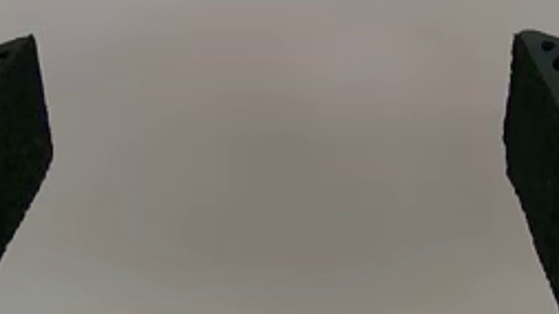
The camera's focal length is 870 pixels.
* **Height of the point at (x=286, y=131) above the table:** 0.0 centimetres.
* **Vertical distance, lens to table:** 26.0 centimetres.
